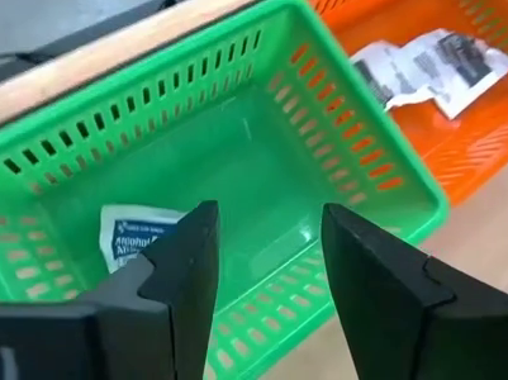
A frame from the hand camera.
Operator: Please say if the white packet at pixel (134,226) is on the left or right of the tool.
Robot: left
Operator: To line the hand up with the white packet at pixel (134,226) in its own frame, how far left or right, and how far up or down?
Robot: 2.3 inches left, 1.4 inches down
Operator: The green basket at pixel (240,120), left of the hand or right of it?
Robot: left
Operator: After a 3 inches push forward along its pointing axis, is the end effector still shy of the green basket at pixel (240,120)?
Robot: yes
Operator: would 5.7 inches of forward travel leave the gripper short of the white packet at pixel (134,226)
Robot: no
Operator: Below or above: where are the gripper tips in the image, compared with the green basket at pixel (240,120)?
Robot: below
